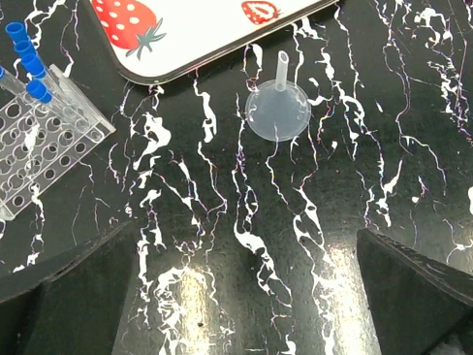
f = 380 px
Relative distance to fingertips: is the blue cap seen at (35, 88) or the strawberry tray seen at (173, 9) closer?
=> the blue cap
